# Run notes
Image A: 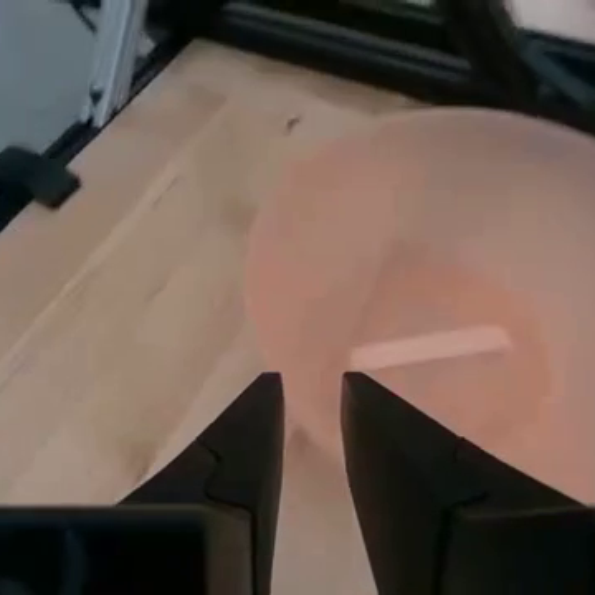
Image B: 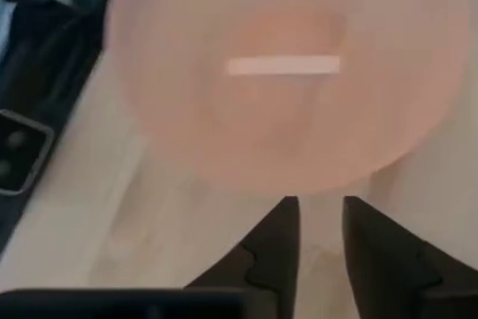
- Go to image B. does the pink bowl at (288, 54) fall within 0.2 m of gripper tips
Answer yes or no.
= Yes
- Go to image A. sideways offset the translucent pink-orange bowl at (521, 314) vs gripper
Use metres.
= 0.110 to the right
